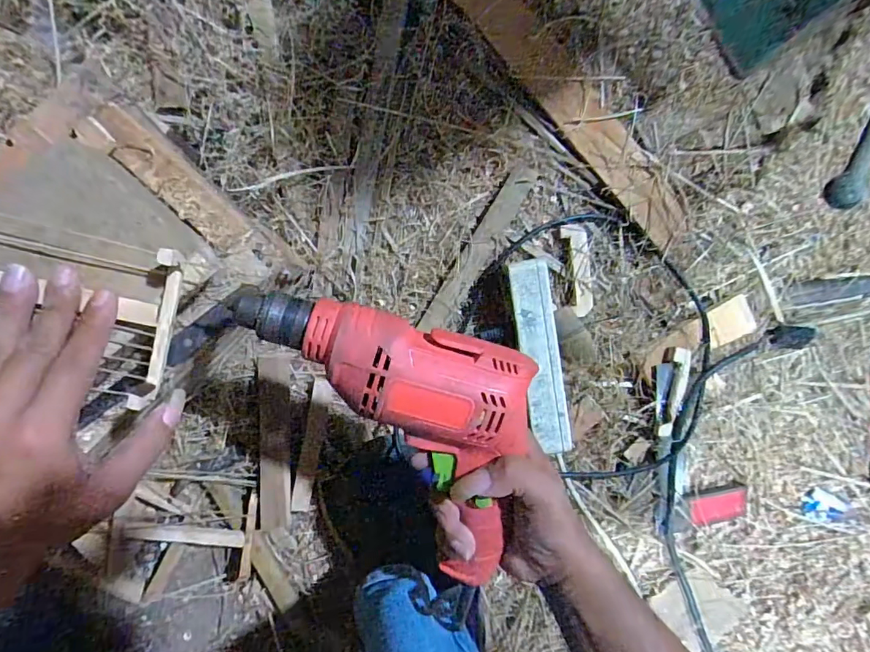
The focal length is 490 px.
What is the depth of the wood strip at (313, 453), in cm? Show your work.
Edges: (325, 379), (299, 512)
Physical size: about 14.2 cm
Size in pixels = sqrt((325 - 299)^2 + (512 - 379)^2) = 136 px
Distance = focal length * physical size / size in pixels = 490 * 14.2 / 136 = 51.2 cm
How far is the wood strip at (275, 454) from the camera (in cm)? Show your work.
Edges: (273, 356), (273, 532)
Physical size: about 17.9 cm
Size in pixels = 532 - 356 = 176 px
Distance = focal length * physical size / size in pixels = 490 * 17.9 / 176 = 49.8 cm
